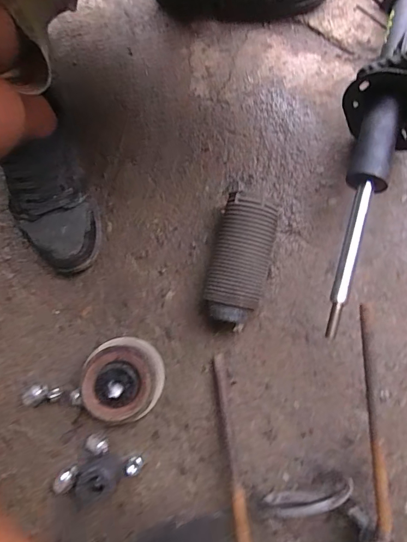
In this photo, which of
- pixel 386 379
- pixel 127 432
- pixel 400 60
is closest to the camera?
pixel 400 60

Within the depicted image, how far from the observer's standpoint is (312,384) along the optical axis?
0.515 metres

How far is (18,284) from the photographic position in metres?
0.578

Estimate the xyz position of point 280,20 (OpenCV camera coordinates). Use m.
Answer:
(0.119, -0.395, 0.550)

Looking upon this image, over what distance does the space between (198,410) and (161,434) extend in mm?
54

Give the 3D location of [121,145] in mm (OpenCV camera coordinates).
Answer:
(-119, -190, 577)

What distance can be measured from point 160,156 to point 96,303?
226 millimetres

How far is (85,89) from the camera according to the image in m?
0.585

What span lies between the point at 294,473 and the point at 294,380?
0.361 feet

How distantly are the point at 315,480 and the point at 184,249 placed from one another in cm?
34.0

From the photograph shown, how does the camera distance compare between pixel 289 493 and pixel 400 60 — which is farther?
pixel 289 493

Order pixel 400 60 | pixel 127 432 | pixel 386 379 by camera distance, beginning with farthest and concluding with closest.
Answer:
1. pixel 127 432
2. pixel 386 379
3. pixel 400 60

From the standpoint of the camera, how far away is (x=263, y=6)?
52.6 centimetres

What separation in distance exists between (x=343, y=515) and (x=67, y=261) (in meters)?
0.468

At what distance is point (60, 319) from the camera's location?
0.568 m

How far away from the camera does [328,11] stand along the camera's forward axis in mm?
537

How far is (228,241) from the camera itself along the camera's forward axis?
485mm

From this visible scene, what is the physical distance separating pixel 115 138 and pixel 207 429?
42.7 cm

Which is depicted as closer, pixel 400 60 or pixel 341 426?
pixel 400 60

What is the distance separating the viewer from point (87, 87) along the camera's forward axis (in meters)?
0.584

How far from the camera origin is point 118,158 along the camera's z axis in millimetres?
577

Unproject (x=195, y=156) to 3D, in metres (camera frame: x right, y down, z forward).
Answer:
(-0.010, -0.171, 0.557)

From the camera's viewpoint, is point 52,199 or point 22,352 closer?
point 52,199
